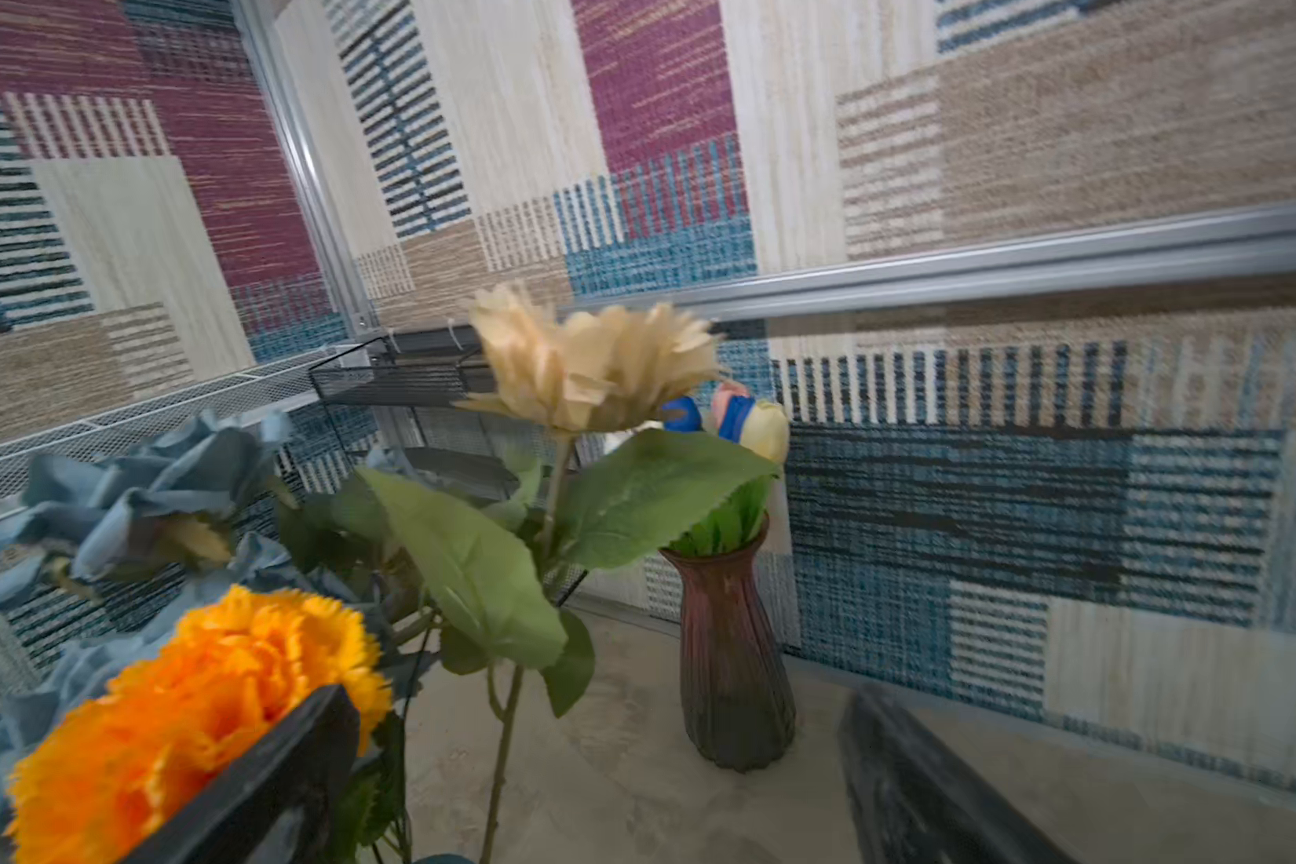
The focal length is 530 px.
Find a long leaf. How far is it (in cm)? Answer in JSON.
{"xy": [655, 485], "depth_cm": 19.9}
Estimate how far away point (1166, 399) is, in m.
0.363
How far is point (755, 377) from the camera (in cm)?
52.7
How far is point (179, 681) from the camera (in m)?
0.121
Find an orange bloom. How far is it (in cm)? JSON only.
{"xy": [137, 749], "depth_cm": 10.6}
